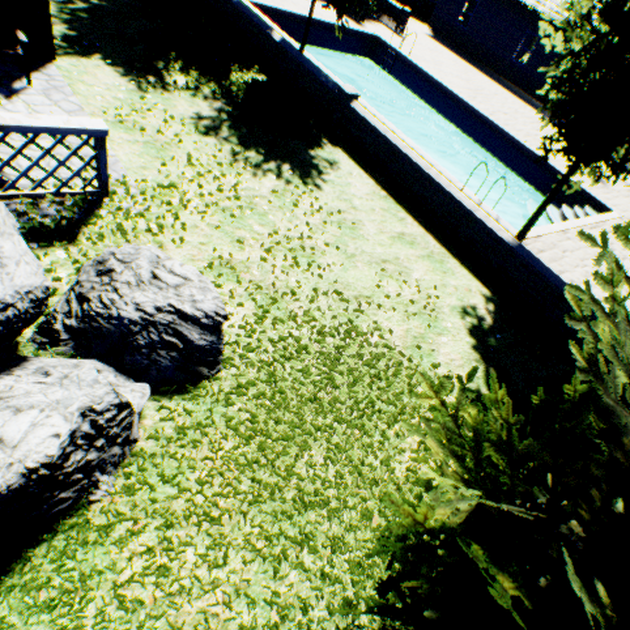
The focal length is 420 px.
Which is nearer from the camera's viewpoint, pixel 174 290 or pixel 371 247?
pixel 174 290

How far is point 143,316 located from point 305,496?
2508 mm

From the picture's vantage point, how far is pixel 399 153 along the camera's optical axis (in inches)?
396

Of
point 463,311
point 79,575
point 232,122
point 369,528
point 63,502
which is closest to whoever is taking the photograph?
point 79,575

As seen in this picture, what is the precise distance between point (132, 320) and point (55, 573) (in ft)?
7.55

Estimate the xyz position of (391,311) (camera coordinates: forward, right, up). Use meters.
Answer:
(6.87, 1.28, 0.03)

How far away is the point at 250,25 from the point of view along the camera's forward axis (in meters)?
13.4

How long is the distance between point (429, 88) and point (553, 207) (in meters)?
8.46

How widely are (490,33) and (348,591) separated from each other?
32609mm

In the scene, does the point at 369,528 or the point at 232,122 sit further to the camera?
the point at 232,122

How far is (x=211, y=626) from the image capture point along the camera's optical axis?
317 centimetres

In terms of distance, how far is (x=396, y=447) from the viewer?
497 centimetres

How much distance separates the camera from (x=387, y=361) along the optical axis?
5.94 meters

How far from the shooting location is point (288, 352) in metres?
5.53

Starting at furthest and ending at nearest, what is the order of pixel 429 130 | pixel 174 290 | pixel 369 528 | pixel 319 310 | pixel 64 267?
1. pixel 429 130
2. pixel 319 310
3. pixel 64 267
4. pixel 174 290
5. pixel 369 528

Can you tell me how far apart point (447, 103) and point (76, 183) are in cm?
1797

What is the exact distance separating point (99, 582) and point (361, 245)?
642 cm

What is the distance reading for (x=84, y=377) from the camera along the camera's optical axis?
12.8 ft

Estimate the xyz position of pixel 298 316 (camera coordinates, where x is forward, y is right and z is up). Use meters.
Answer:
(6.08, -0.22, -0.05)

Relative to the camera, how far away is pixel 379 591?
3.24 metres

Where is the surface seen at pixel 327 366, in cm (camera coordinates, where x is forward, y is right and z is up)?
(552, 18, -70)

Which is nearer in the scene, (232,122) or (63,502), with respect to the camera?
(63,502)

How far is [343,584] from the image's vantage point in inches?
144
